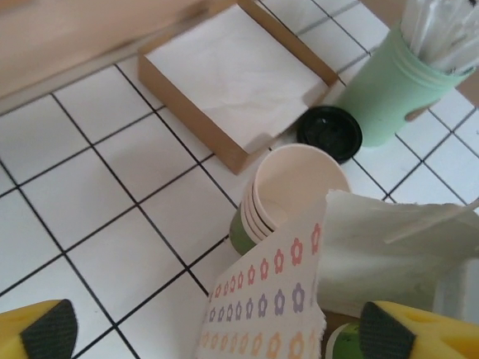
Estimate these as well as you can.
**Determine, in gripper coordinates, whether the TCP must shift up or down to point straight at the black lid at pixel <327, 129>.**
down

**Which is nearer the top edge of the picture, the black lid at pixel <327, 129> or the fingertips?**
the black lid at pixel <327, 129>

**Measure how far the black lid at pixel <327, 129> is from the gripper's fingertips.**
44.0 centimetres

